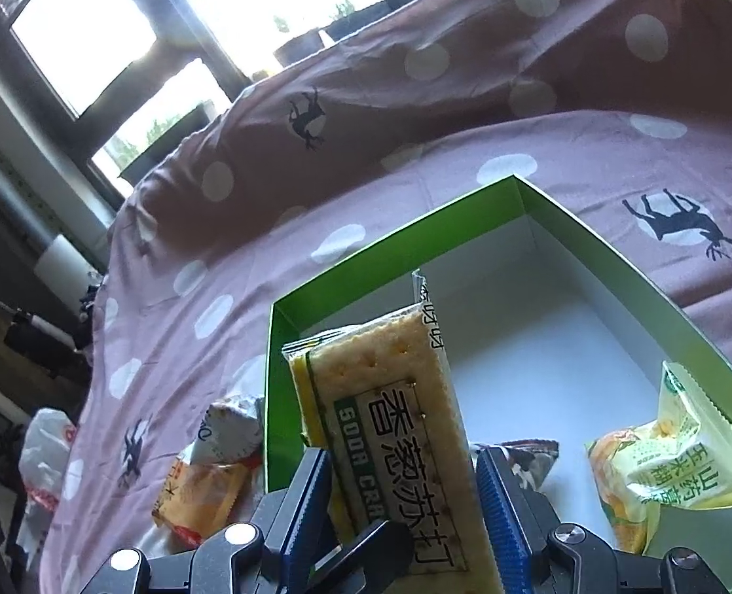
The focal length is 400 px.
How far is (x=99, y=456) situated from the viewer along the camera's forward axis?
1.414ft

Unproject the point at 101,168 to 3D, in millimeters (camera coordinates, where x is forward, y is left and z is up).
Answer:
(1251, 1012, 524)

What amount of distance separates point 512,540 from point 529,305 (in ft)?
0.690

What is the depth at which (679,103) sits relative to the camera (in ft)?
1.137

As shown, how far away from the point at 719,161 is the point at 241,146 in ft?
2.173

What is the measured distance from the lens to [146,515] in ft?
1.020

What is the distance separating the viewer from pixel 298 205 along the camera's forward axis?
2.049ft

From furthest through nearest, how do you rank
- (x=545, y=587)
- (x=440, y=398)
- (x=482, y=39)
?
(x=482, y=39) > (x=440, y=398) > (x=545, y=587)

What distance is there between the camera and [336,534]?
0.113 meters

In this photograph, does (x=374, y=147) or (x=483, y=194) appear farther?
(x=374, y=147)

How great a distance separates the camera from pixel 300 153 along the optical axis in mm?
607

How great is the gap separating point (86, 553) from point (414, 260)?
0.482 metres

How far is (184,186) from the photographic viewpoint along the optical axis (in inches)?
26.38

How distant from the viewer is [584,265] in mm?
213

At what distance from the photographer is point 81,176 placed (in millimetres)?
1207

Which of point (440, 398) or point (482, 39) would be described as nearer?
point (440, 398)

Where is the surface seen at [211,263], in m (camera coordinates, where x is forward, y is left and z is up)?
(0.646, 0.260, 0.061)

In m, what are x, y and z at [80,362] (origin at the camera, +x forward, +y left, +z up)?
(1.274, 1.117, -0.205)

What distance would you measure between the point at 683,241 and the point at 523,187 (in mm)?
130

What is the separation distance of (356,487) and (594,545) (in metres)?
0.073

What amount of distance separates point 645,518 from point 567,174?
0.326 meters

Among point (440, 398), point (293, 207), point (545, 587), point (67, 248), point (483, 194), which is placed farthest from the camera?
point (67, 248)

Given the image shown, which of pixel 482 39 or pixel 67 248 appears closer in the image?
pixel 482 39
